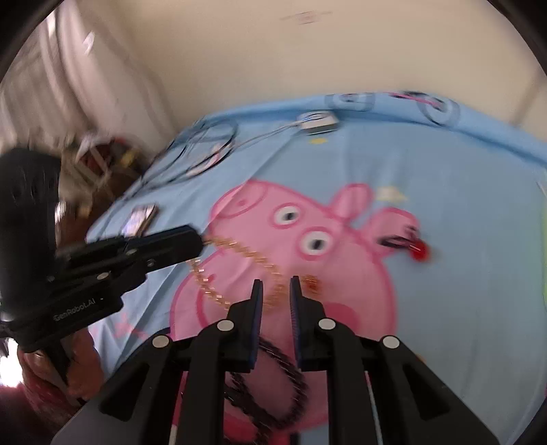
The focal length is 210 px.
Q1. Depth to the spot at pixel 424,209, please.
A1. 5.9 inches.

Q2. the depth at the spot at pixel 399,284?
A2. 4.7 inches.

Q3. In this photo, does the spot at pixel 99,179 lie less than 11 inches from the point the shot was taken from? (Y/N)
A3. N.

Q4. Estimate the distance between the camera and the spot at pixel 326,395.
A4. 3.6 inches.

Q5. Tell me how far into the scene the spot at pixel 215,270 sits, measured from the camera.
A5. 7.0 inches.

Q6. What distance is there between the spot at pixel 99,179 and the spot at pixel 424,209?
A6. 32.9 inches.

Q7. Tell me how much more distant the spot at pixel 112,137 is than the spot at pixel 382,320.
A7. 16.2 inches.

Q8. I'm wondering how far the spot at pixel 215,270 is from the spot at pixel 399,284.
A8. 5.8 inches.

